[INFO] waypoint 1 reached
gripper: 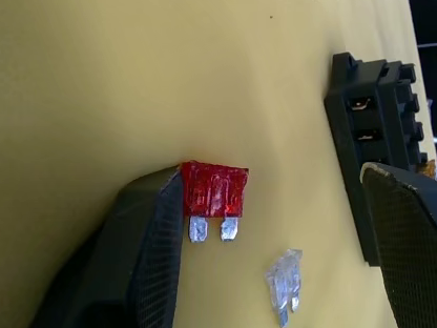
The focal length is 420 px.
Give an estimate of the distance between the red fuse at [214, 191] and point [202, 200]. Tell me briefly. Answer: Somewhere around 0.2 inches.
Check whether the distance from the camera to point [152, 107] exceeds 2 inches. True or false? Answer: True
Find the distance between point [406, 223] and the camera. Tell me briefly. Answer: 2.9 inches.
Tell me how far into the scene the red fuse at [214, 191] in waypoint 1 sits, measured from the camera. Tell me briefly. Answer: Depth: 3.9 inches.
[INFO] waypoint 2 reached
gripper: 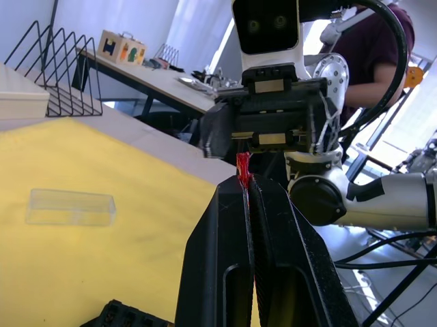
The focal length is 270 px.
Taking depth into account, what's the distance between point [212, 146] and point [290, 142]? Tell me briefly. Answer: Looks like 2.3 inches.
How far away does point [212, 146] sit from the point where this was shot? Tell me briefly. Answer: Maybe 6.6 inches.
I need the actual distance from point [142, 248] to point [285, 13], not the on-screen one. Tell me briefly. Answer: Best guess: 11.0 inches.
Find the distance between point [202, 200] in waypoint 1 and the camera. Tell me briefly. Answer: Looks like 3.7 inches.
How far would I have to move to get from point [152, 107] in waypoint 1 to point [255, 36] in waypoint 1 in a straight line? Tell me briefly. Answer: Close to 2.1 inches.
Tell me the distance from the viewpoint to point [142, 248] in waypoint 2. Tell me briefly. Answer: Roughly 12.5 inches from the viewpoint.
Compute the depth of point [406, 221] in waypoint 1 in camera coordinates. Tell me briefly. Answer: About 2.9 inches.
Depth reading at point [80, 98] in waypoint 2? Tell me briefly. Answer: 27.2 inches from the camera.
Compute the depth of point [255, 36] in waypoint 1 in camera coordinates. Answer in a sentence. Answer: I'd estimate 4.9 inches.
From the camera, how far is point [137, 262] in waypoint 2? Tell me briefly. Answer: Estimated at 11.7 inches.
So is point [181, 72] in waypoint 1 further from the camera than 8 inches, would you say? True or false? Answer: False
